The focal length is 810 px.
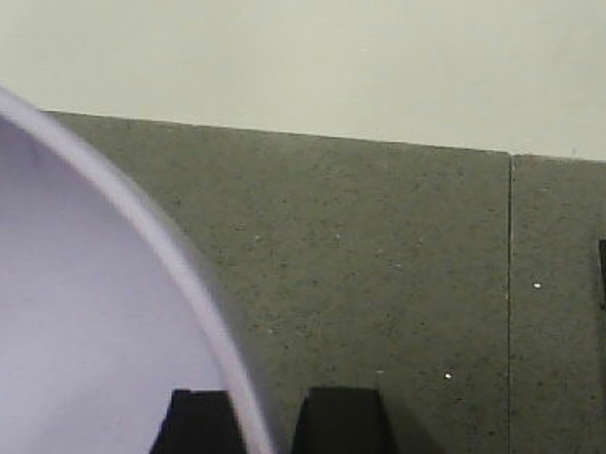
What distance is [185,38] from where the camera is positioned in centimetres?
67.8

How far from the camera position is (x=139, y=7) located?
669mm

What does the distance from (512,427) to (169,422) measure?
1.323ft

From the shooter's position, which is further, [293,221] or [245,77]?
[245,77]

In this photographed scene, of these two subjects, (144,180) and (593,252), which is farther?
(144,180)

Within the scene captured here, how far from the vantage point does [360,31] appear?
2.108 feet

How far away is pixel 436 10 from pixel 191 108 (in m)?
0.231

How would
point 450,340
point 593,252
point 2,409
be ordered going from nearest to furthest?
point 2,409
point 450,340
point 593,252

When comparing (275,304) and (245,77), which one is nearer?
(275,304)

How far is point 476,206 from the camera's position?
62.8 centimetres

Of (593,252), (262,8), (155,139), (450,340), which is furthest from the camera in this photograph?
(155,139)

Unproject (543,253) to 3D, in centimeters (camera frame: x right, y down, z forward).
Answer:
(17.1, 1.9, 58.4)

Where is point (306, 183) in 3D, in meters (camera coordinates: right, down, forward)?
(0.003, -0.035, 0.654)

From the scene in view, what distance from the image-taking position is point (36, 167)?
127mm

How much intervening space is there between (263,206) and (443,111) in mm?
170

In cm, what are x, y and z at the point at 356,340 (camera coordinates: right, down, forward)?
(3.5, 7.3, 52.3)

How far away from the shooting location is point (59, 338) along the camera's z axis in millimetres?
146

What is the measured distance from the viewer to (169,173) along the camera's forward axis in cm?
66.9

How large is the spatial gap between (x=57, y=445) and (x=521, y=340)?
417 mm

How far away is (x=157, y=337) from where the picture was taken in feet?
0.446

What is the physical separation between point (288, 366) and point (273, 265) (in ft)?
0.312

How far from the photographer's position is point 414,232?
605 mm

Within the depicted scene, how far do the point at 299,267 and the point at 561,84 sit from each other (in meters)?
0.253
